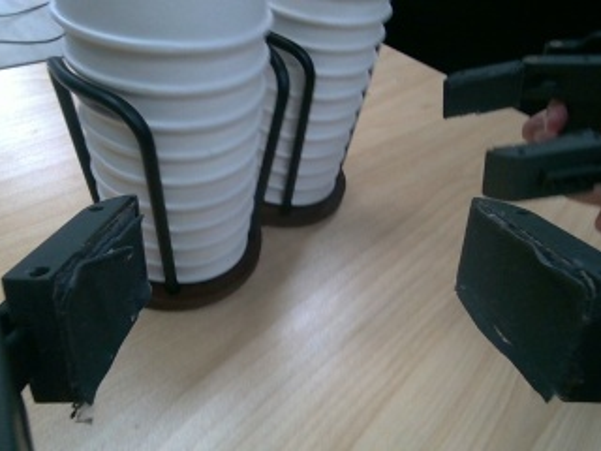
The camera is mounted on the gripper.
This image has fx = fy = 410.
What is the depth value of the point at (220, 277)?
Somewhere near 9.6 inches.

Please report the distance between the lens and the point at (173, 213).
It's 7.6 inches away.

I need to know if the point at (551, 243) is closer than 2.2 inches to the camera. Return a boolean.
false

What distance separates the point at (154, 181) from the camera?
6.7 inches or so.

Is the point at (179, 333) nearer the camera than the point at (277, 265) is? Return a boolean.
true

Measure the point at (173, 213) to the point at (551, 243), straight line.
Looks like 6.1 inches.

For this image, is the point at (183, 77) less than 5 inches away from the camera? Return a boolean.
false

